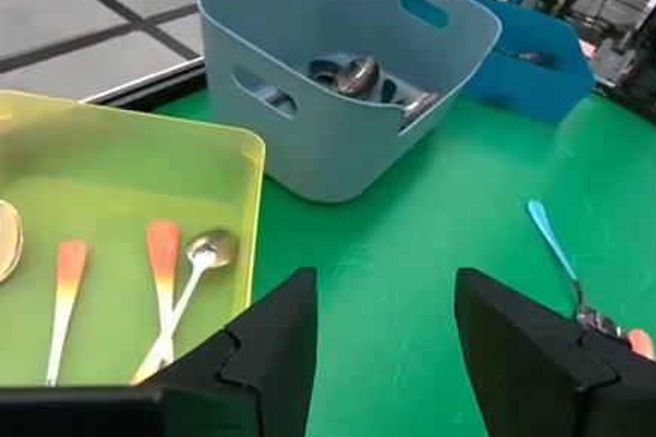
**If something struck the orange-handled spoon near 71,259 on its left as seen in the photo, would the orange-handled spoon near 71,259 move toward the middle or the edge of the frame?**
the middle

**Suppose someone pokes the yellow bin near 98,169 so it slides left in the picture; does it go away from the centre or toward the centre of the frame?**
away from the centre

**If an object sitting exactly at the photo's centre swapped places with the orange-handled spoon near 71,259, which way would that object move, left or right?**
left

